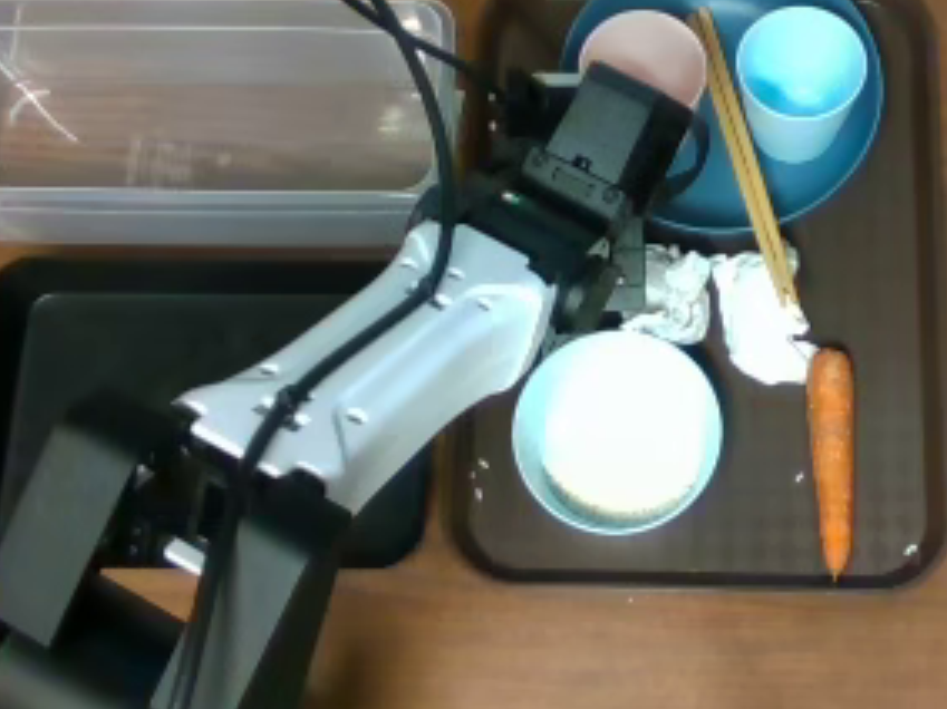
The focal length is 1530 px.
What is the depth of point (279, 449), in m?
0.474
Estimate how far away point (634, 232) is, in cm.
81.8
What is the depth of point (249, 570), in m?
0.443
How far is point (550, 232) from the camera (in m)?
0.638
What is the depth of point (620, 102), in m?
0.690
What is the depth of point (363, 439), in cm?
49.8
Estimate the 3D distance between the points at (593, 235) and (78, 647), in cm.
27.0
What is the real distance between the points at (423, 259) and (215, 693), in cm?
20.0
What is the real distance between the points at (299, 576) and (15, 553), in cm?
9.1
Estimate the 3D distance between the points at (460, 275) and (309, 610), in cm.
16.7
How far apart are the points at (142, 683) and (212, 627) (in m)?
0.035
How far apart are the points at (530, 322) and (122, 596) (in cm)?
18.9
